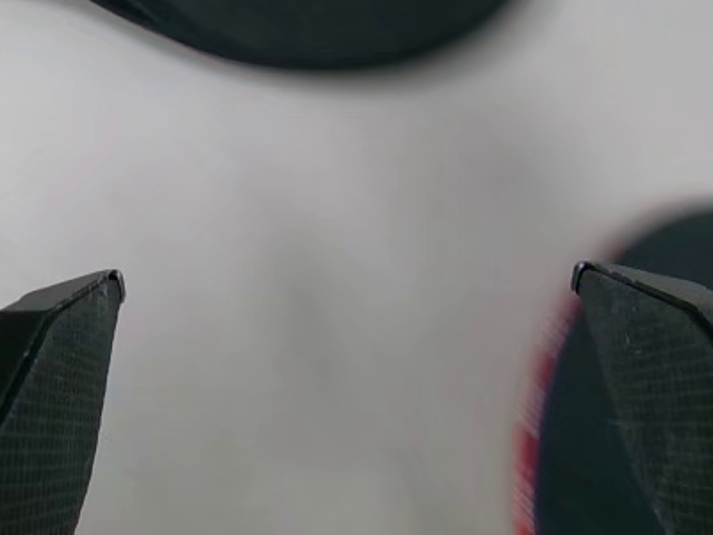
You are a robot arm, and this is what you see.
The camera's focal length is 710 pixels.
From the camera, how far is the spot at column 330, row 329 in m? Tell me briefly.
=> Approximately 0.203 m.
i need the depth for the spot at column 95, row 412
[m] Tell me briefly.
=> Depth: 0.092 m.
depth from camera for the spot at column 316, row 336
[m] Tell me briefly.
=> Looks like 0.201 m.
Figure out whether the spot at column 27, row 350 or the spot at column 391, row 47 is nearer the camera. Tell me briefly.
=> Going with the spot at column 27, row 350.
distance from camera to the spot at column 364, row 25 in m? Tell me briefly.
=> 0.237 m from the camera.
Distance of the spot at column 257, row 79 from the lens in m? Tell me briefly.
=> Approximately 0.230 m.
